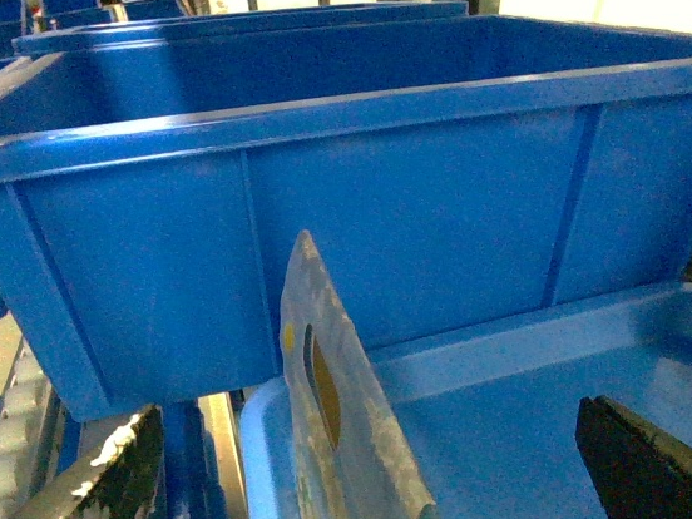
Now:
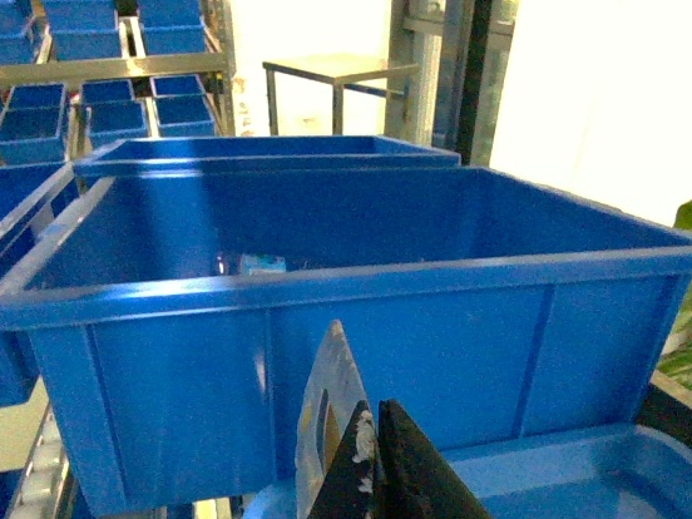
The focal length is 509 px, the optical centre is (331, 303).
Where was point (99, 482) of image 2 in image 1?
[74, 381]
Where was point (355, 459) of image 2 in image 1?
on the gripper
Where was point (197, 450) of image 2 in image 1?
[182, 338]
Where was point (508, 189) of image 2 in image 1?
[525, 35]
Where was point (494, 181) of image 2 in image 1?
[509, 27]
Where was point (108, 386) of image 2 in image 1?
[60, 264]
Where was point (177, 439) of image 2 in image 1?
[156, 326]
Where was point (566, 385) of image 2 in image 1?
[606, 239]
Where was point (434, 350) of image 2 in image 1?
[452, 199]
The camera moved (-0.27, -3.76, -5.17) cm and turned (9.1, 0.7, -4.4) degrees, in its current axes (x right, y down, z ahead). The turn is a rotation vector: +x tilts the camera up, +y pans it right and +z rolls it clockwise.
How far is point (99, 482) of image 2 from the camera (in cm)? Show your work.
In image 1: (74, 381)
Lens distortion: small
Without the rotation = (74, 381) rotated by (-9.1, -0.7, 4.4) degrees = (48, 446)
Disparity in x = 48 - 99 = -51 px
Pixels from centre = 48 - 331 = -283 px
Depth = (focal length * move right - pixels from centre * move ahead) / disparity = (509 * (-0.27) - (-283) * (-5.17)) / (-51) = (-137.43 - 1463.11) / (-51) = -1600.54 / (-51) = 31.4 cm
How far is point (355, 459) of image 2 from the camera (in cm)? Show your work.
In image 1: it moves with the camera, so can't triangulate
Depth: about 8.0 cm
